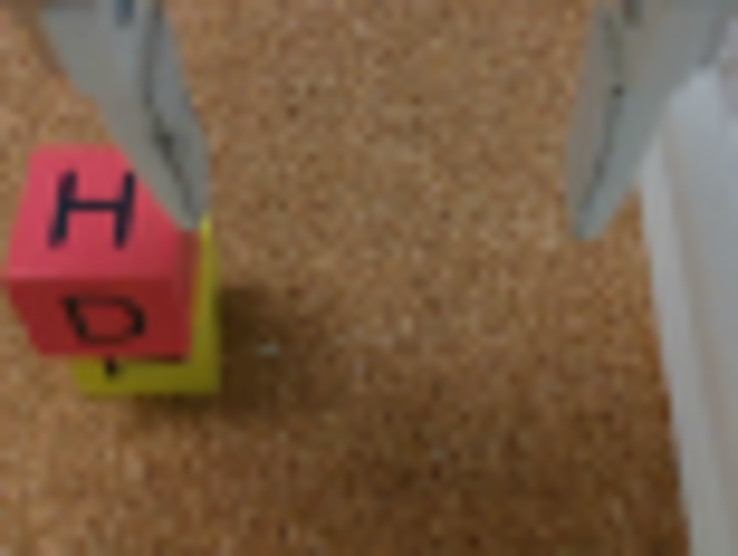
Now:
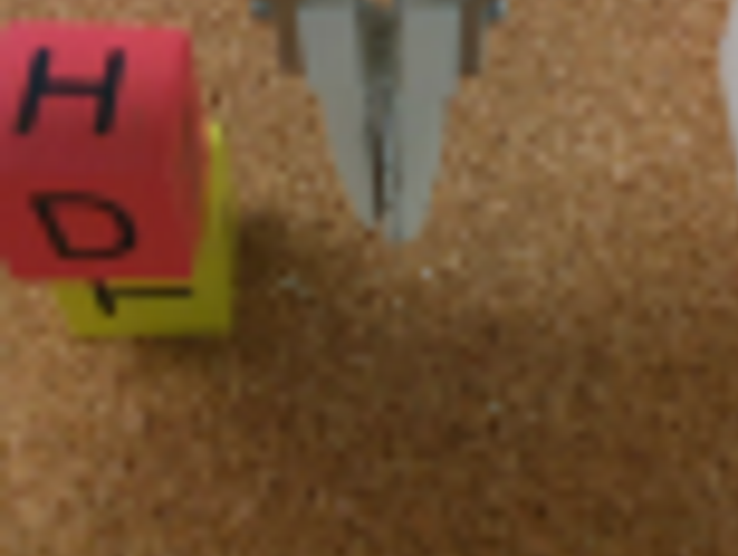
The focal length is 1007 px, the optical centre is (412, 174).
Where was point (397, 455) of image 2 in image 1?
[357, 495]
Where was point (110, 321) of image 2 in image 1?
[114, 383]
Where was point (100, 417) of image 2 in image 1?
[108, 466]
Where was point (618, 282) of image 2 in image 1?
[543, 343]
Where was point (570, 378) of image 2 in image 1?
[502, 427]
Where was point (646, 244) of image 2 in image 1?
[568, 309]
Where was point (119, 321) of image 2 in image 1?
[122, 383]
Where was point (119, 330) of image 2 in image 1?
[122, 390]
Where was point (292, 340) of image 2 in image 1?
[269, 397]
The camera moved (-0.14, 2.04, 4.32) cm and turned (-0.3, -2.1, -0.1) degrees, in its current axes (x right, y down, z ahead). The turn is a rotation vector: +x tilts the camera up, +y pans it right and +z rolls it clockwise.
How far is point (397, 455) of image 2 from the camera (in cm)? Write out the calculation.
Match in image 1: (357, 495)
Lens distortion: small
Without the rotation = (357, 495) rotated by (0.3, 2.1, 0.1) degrees = (393, 489)
Disparity in y = 489 - 455 = 34 px
Pixels from centre = 489 - 174 = 315 px
Depth = (focal length * move down - pixels from centre * move ahead) / disparity = (1007 * 2.04 - 315 * 4.32) / 34 = (2054.28 - 1360.8) / 34 = 693.48 / 34 = 20.4 cm
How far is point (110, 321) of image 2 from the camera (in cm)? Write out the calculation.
Match in image 1: (114, 383)
Lens distortion: small
Without the rotation = (114, 383) rotated by (0.3, 2.1, 0.1) degrees = (154, 375)
Disparity in y = 375 - 321 = 54 px
Pixels from centre = 375 - 174 = 201 px
Depth = (focal length * move down - pixels from centre * move ahead) / disparity = (1007 * 2.04 - 201 * 4.32) / 54 = (2054.28 - 868.32) / 54 = 1185.96 / 54 = 22.0 cm
